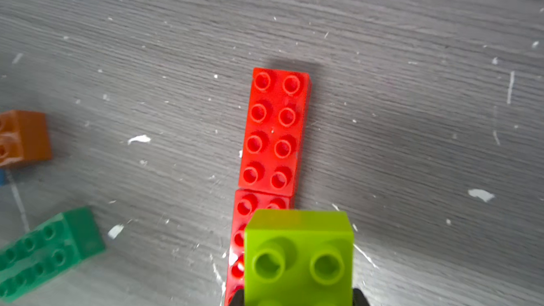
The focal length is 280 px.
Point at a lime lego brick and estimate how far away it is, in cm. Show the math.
Location: (299, 244)
Edge pixels: (244, 298), (352, 300)
Span in pixels = sqrt((352 - 244)**2 + (300 - 298)**2) = 108 px
Actual span ~ 2.7 cm
Distance = focal length * actual span / span in pixels = 280 * 2.7 / 108 = 7.0 cm
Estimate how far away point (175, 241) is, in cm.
18.1
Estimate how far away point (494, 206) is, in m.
0.151
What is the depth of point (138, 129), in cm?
18.6
